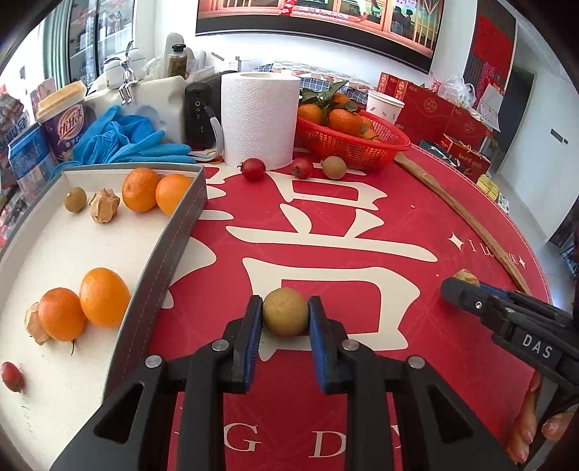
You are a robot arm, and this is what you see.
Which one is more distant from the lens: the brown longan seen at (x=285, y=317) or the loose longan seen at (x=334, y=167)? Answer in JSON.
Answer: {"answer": "loose longan"}
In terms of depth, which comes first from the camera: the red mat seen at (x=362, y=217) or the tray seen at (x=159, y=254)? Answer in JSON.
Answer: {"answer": "tray"}
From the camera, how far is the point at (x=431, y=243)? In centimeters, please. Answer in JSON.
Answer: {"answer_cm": 18.4}
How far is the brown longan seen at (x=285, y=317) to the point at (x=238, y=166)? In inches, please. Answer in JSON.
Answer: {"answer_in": 5.9}
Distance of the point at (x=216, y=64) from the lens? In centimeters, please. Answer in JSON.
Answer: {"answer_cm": 121.5}
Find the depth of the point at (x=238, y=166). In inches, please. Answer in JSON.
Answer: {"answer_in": 7.8}
